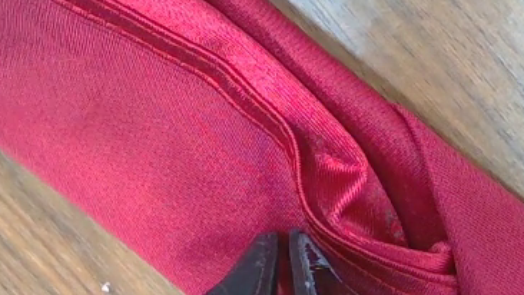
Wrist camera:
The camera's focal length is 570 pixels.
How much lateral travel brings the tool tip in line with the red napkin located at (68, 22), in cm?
Left by 5.4 centimeters.
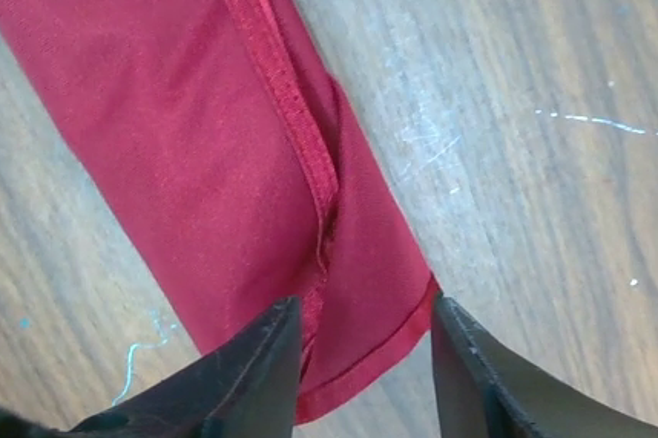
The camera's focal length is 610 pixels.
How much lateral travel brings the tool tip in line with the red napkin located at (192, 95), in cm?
Left by 4.7 centimeters.
